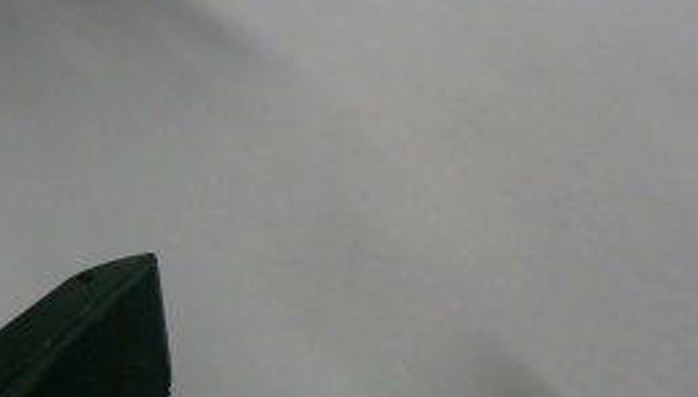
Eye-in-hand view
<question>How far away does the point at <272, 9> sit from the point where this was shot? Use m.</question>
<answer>0.24 metres</answer>
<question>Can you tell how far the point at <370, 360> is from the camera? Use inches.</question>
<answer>6 inches</answer>
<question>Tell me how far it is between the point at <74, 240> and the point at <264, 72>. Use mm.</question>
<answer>87 millimetres</answer>
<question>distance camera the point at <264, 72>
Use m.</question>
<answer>0.22 metres</answer>
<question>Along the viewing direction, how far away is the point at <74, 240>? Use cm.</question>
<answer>20 centimetres</answer>
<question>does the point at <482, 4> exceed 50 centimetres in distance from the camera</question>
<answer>nope</answer>
